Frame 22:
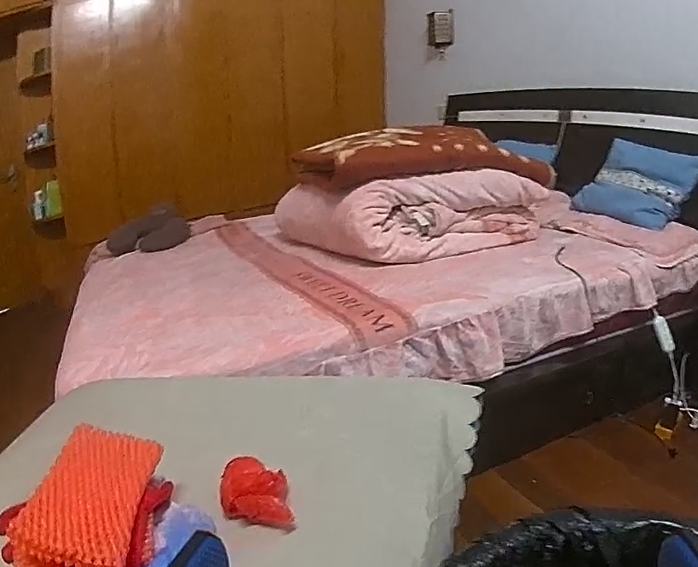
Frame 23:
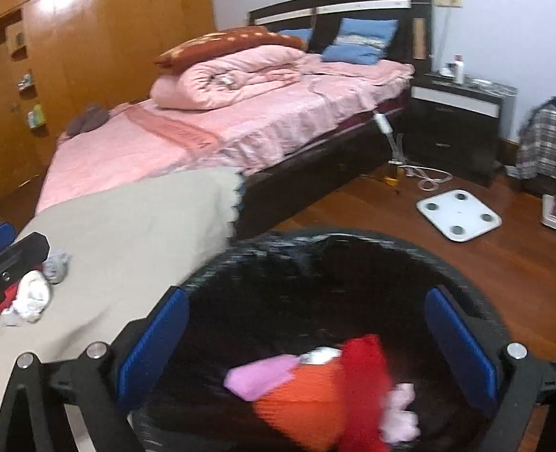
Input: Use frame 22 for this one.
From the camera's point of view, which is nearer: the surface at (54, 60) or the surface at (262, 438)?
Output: the surface at (262, 438)
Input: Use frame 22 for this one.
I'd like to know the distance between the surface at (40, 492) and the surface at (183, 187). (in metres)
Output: 3.20 metres
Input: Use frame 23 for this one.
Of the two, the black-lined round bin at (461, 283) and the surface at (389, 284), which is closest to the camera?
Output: the black-lined round bin at (461, 283)
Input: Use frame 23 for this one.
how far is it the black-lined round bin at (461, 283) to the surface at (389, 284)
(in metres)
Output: 0.09 metres
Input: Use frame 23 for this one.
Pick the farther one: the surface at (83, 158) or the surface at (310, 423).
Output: the surface at (83, 158)
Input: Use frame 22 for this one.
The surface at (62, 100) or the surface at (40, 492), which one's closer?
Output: the surface at (40, 492)
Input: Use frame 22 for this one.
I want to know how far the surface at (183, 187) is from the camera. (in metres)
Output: 3.32 metres
